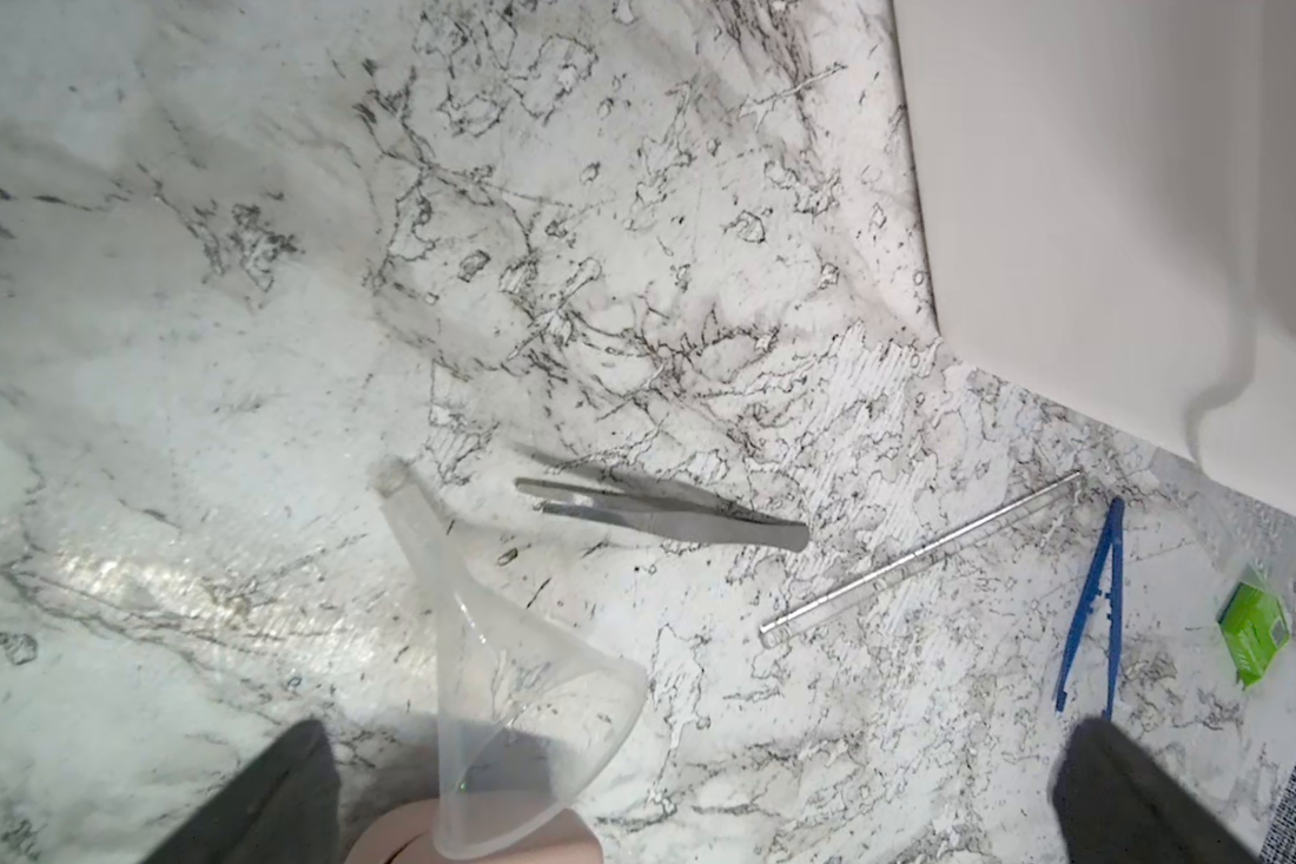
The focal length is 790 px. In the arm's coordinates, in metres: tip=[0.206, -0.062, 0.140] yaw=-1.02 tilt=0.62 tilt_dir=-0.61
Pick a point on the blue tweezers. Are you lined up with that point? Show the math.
Blue tweezers: pixel (1112, 526)
Spot straight below the gripper: (396, 423)
Error right in the image: about 0.346 m
Error up in the image: about -0.121 m
Image right, in the arm's axes = (cos(yaw), sin(yaw)) = (cos(-1.02), sin(-1.02)) = (0.523, -0.852)
Image up, in the arm's axes = (-sin(yaw), cos(yaw)) = (0.852, 0.523)
Move = error right * image right + error up * image up = 0.346 * (0.523, -0.852) + (-0.121) * (0.852, 0.523) = (0.078, -0.358) m
Goal = tip + move = (0.206, -0.062) + (0.078, -0.358) = (0.284, -0.420) m
Length of the move = sqrt(0.078^2 + (-0.358)^2) = 0.366 m
Lined up (within 0.02 m)? 0.366 >= 0.02, so no
